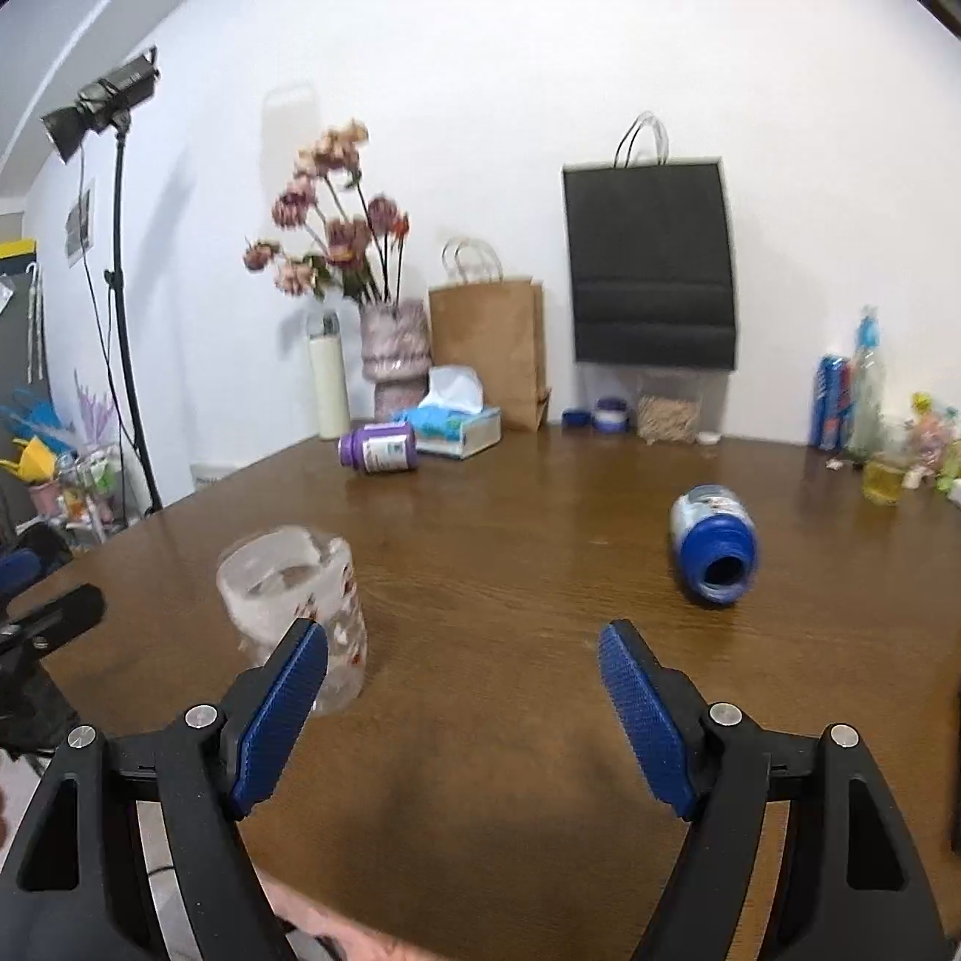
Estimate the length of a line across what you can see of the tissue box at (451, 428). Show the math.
Actual size ~ 6.6 cm
Edges: (451, 410), (451, 456)
Size in the image = 456 - 410 = 46 px
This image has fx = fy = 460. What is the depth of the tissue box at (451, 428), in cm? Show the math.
Depth = focal length * actual size / size in the image = 460 * 6.6 / 46 = 66.0 cm
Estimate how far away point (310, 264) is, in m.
0.734
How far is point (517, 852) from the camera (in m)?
0.147
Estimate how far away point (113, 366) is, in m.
1.358
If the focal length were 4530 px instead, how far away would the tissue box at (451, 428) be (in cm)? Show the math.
Depth = focal length * actual size / size in the image = 4530 * 6.6 / 46 = 650.0 cm
